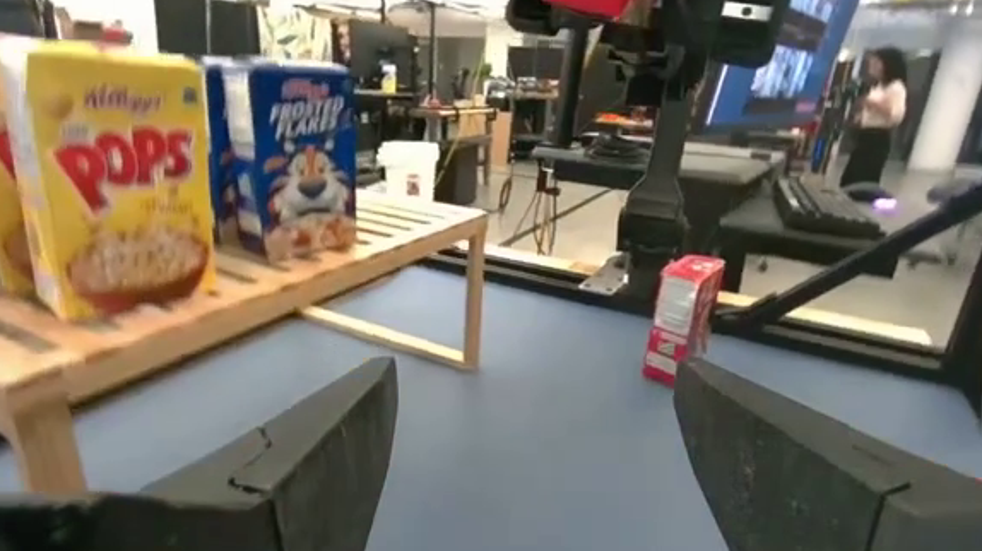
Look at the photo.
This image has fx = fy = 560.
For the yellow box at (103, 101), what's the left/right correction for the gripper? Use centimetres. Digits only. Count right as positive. -18.1
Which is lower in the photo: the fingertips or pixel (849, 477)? pixel (849, 477)
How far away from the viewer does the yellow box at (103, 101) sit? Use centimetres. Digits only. 24.4
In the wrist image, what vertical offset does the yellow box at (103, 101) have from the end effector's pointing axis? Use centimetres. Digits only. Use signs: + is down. -4.8
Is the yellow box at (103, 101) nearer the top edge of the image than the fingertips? yes
